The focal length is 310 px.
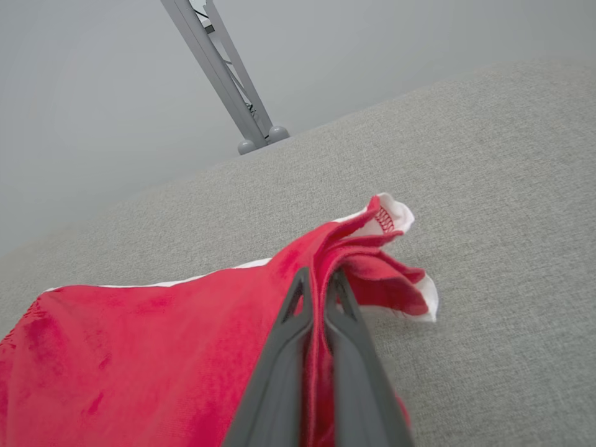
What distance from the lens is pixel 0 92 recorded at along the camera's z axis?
56.3 cm

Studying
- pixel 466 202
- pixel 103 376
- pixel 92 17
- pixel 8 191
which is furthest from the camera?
pixel 8 191

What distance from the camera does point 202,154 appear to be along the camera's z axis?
26.44 inches

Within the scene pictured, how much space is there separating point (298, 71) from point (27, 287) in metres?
0.521

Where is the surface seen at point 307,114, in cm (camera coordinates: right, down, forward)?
(2.0, -22.0, 63.5)

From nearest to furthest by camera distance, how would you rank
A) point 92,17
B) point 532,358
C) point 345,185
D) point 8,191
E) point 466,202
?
point 532,358 < point 466,202 < point 345,185 < point 92,17 < point 8,191

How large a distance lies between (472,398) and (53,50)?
72.5 cm

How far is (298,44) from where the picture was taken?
0.547 metres

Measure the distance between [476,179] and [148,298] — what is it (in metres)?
0.257

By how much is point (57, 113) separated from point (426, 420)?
2.459 ft

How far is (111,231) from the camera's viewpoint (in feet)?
1.195

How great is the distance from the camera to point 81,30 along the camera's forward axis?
1.680 ft

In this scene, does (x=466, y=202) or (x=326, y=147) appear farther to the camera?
(x=326, y=147)

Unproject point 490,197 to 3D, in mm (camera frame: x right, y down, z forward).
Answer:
(136, -19, 208)

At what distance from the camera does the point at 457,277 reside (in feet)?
0.576

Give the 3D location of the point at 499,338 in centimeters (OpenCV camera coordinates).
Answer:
(10.3, 5.9, 14.4)

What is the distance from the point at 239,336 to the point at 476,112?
0.286 metres

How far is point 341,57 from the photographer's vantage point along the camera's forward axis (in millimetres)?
563

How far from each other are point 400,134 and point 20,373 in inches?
13.78

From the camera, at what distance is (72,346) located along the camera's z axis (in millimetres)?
204

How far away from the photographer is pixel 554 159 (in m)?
0.212

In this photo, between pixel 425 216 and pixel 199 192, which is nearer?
pixel 425 216

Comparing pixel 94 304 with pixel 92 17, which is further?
pixel 92 17
